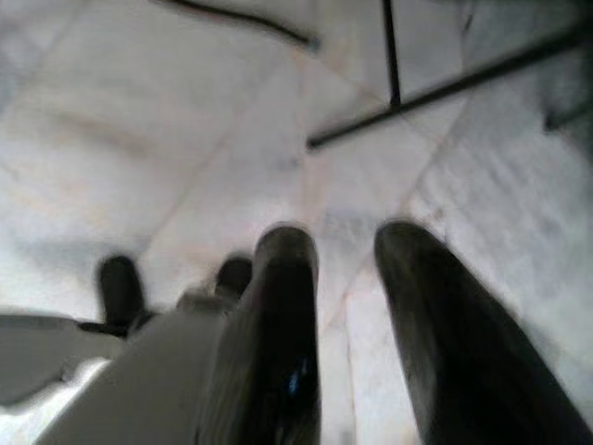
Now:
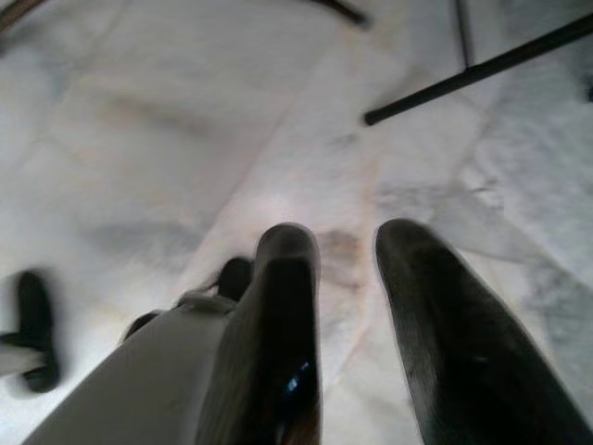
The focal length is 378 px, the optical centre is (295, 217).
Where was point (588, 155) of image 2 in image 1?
[545, 188]
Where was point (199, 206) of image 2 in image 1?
[136, 226]
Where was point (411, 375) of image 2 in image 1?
on the gripper
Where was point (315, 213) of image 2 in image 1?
[253, 238]
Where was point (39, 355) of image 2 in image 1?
out of view
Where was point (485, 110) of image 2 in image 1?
[437, 138]
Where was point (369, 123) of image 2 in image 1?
[313, 148]
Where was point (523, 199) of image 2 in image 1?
[472, 232]
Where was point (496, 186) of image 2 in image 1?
[445, 218]
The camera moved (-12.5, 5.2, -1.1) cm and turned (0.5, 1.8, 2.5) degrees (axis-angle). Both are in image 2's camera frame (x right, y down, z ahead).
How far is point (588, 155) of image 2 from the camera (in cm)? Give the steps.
Match in image 1: (545, 188)
Lens distortion: small
Corrected for the turn = (545, 188) rotated by (-0.5, -1.8, -2.5) degrees = (527, 181)
Disparity in x = 527 - 588 = -61 px
Pixels from centre = 527 - 295 = 232 px
Depth = (focal length * move right - pixels from centre * move ahead) / disparity = (378 * (-12.5) - 232 * (-1.1)) / (-61) = (-4725 - (-255.2)) / (-61) = -4469.8 / (-61) = 73.3 cm
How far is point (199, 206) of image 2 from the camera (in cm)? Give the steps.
Match in image 1: (136, 226)
Lens distortion: small
Corrected for the turn = (136, 226) rotated by (-0.5, -1.8, -2.5) degrees = (122, 237)
Disparity in x = 122 - 199 = -77 px
Pixels from centre = 122 - 295 = -173 px
Depth = (focal length * move right - pixels from centre * move ahead) / disparity = (378 * (-12.5) - (-173) * (-1.1)) / (-77) = (-4725 - 190.3) / (-77) = -4915.3 / (-77) = 63.8 cm
